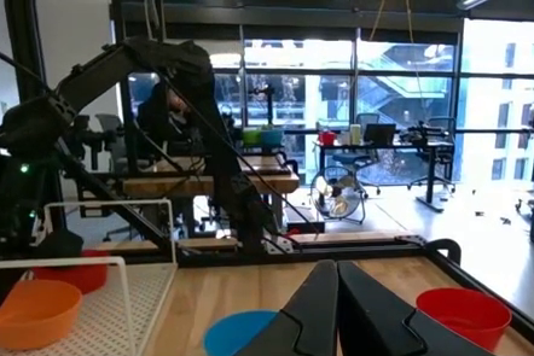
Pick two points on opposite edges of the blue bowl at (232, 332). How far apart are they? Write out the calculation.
Real size ≈ 8.6 cm
Edge pixels: (206, 353), (260, 310)
Size in pixels = √((260 − 206)² + (353 − 310)²) = 69 px
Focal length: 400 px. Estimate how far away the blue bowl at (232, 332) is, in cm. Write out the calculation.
Distance from the camera = focal length × real size / size in pixels = 400 × 8.6 / 69 = 49.9 cm
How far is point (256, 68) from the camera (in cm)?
473.5
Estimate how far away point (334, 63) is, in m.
4.796
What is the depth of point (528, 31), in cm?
489.1
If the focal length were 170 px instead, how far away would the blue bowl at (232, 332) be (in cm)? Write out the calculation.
Distance from the camera = focal length × real size / size in pixels = 170 × 8.6 / 69 = 21.2 cm
